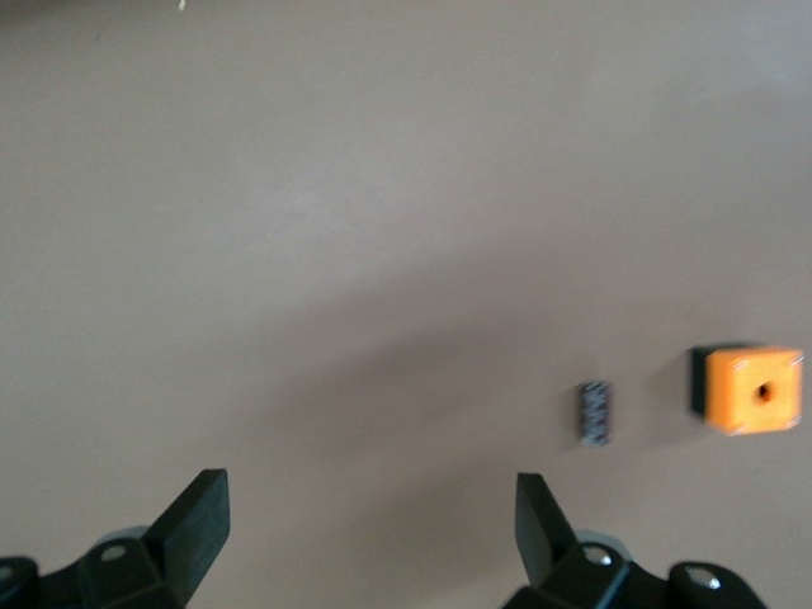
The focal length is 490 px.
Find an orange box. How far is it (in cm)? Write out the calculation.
Location: (750, 387)
Opposite edges: (748, 347), (748, 434)
Size in pixels = 434 − 347 = 87 px
Real size ≈ 8.9 cm
Distance from the camera = focal length × real size / size in pixels = 490 × 8.9 / 87 = 50.1 cm
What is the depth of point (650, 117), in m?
0.508
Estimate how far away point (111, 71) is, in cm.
43.9
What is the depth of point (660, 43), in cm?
50.1
